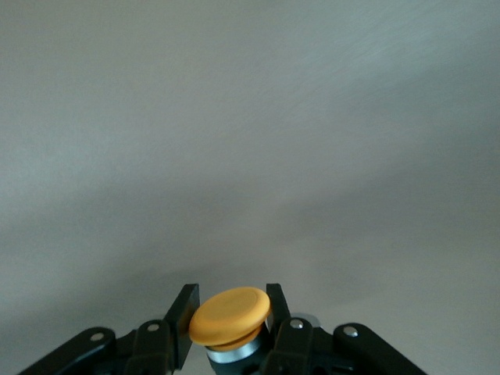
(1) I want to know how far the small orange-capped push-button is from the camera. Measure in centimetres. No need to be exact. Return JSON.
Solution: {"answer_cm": 13}
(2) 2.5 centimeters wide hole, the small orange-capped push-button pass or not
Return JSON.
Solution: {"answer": false}
